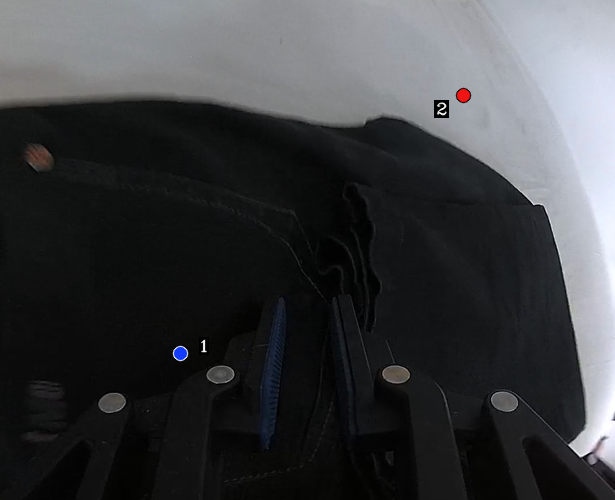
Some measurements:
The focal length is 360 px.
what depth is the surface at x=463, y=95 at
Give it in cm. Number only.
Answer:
39.6
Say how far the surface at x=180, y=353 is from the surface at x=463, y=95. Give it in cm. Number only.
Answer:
43.6
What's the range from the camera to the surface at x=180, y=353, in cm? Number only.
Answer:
12.3
